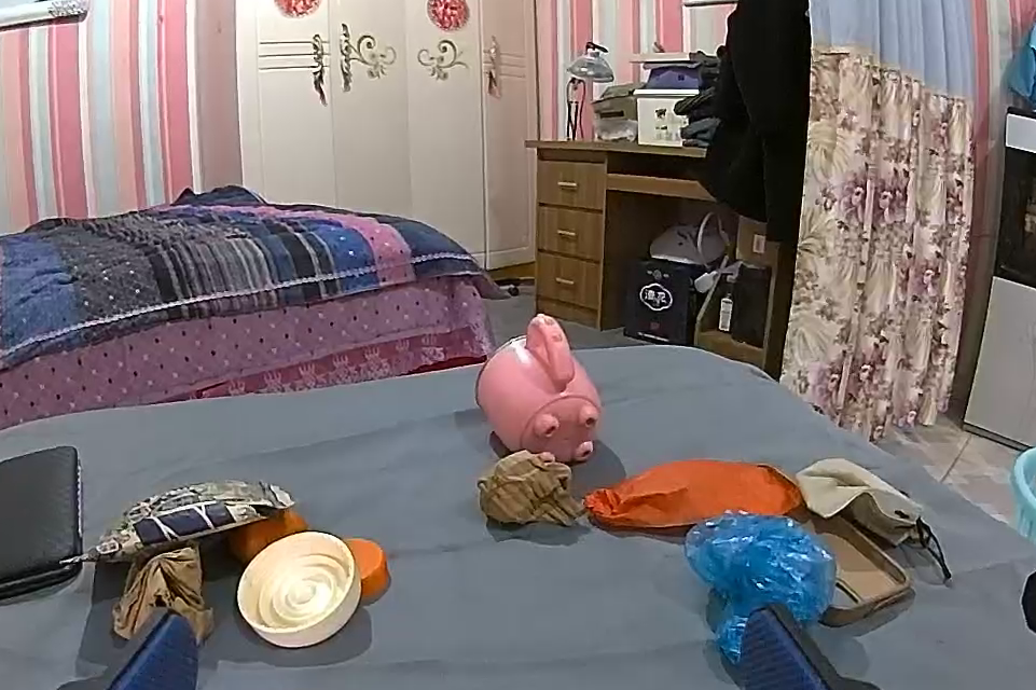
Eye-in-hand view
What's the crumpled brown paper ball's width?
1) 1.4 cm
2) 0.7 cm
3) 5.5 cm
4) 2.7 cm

3

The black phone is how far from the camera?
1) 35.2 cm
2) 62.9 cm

1

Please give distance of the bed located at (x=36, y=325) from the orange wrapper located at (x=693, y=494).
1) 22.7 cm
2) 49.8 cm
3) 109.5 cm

3

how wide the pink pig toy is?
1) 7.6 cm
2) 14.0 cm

1

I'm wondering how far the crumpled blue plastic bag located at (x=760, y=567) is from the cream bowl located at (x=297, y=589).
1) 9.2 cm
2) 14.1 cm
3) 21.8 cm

3

